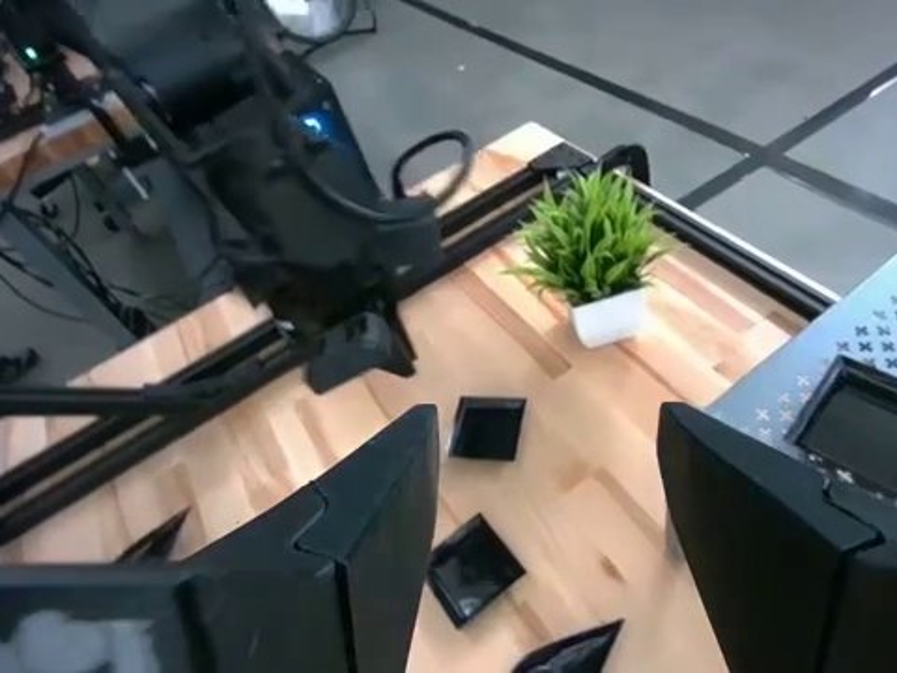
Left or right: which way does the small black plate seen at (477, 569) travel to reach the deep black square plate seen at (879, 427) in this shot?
Right

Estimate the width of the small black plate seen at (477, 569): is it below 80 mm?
Yes

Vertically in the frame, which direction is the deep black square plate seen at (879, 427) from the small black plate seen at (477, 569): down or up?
Up

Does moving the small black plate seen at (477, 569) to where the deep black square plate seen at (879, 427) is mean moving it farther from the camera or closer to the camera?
Closer

